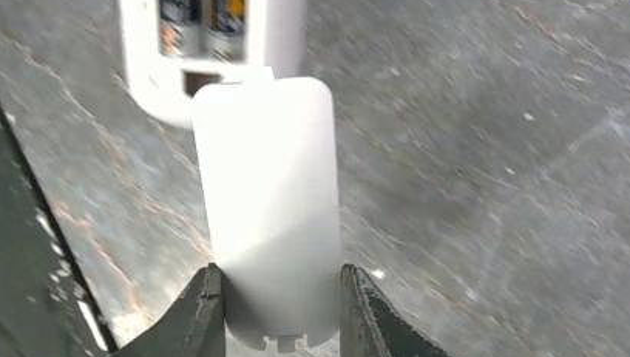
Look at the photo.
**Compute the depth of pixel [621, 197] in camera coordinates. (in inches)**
About 11.3 inches.

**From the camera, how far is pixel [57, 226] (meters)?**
About 0.336 meters.

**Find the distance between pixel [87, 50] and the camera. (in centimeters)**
About 35.4 centimeters.

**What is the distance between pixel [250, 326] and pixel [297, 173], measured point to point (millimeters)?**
About 37 millimeters.

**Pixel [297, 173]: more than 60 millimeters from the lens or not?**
Yep.

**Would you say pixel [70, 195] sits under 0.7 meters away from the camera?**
Yep.

